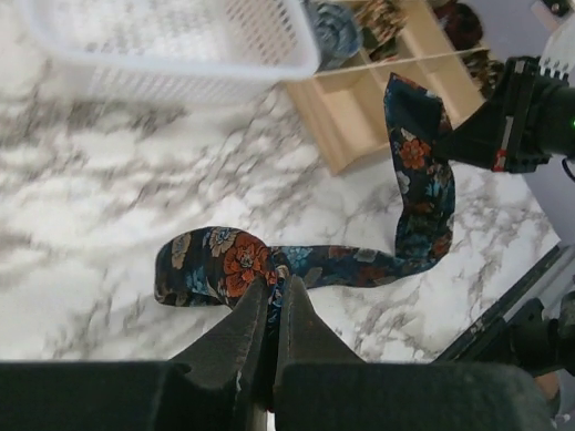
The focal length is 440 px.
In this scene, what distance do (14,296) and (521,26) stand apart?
32.24 inches

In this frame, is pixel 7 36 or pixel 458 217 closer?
pixel 7 36

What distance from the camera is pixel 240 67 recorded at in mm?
392

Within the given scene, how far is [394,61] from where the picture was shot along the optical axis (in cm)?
61.5

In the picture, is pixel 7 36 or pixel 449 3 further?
pixel 449 3

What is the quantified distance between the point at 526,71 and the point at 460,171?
0.342 metres

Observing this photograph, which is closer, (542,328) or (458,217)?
(542,328)

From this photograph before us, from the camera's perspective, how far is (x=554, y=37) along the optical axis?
0.365 metres

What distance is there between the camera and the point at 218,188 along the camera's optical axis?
0.457 meters

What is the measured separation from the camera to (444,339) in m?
0.531

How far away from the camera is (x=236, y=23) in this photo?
0.534 m

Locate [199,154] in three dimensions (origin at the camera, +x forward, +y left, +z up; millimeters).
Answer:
(463, 92, 64)

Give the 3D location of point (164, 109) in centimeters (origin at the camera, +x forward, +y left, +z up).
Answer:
(46.3, 12.9, 11.1)

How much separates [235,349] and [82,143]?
14.94 inches

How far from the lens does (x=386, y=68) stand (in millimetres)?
607

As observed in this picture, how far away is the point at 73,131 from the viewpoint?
40.7 centimetres

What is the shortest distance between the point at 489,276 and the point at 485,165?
275mm
